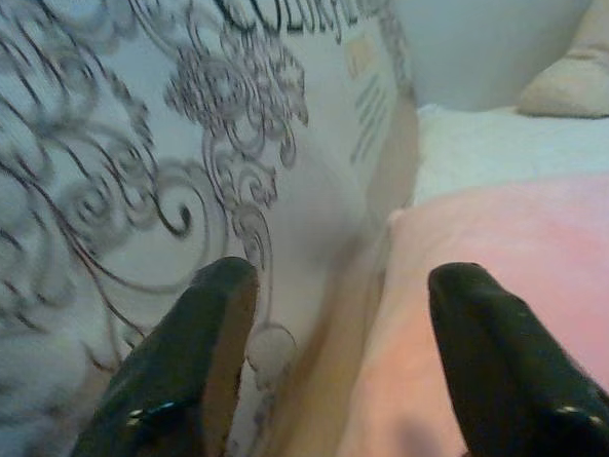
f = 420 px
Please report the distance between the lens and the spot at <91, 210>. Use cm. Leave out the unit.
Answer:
12.8
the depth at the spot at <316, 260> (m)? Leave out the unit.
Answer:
0.307
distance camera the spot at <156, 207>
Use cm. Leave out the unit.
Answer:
15.4
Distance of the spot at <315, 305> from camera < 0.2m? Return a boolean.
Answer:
false
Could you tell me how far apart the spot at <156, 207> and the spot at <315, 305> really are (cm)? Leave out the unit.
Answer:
16.6
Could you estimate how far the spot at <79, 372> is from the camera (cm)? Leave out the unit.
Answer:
11.3
